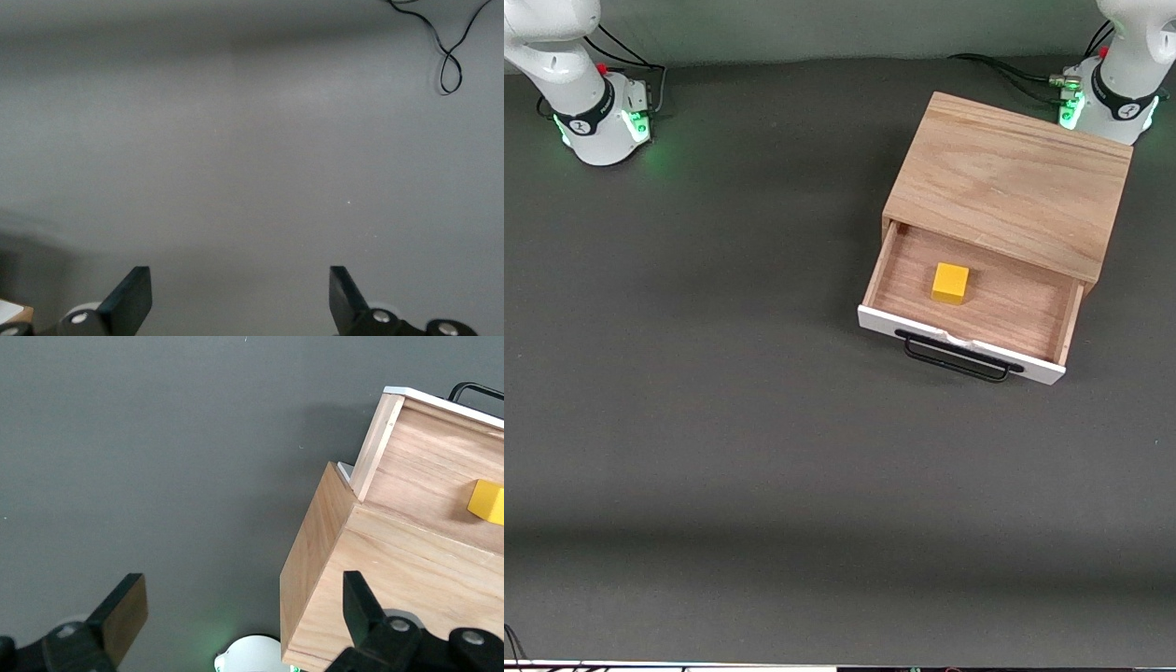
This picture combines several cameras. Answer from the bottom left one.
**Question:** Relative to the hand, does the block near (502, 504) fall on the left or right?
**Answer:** My answer: right.

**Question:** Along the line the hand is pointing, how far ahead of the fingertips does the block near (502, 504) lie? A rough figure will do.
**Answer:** 28 centimetres more.

